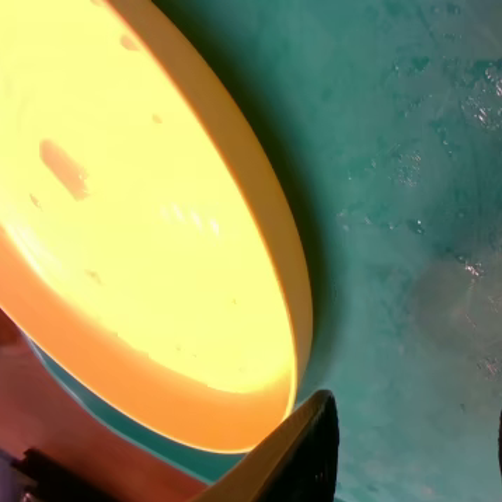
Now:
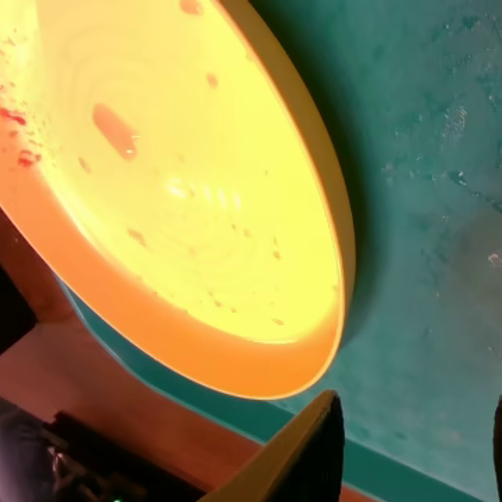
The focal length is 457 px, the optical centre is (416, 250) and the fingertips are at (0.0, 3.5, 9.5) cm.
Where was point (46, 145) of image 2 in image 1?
out of view
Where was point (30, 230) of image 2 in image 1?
out of view
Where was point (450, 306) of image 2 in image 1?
[416, 359]
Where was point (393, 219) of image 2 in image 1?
[350, 267]
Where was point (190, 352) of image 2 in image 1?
[148, 399]
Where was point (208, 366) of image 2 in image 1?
[167, 414]
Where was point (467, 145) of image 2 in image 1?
[423, 192]
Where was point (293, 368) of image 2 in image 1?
[253, 420]
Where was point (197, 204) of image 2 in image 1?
[151, 246]
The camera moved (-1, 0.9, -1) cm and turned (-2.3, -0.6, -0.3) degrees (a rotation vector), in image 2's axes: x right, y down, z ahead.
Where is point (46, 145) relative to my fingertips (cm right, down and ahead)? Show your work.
In image 1: out of view, so can't triangulate
Estimated depth ≈ 19.8 cm
Right of the camera ≈ -16.3 cm
Down from the camera ≈ -4.6 cm
From the fingertips = (right, down, depth) − fingertips = (-16.3, -4.6, 19.8) − (0.0, 3.5, 9.5) = (-16.3, -8.1, 10.3) cm
Between the fingers? no
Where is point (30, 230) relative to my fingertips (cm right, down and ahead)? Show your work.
In image 1: out of view, so can't triangulate
Estimated depth ≈ 21.2 cm
Right of the camera ≈ -18.2 cm
Down from the camera ≈ -0.9 cm
From the fingertips = (right, down, depth) − fingertips = (-18.2, -0.9, 21.2) − (0.0, 3.5, 9.5) = (-18.2, -4.4, 11.7) cm
Between the fingers? no
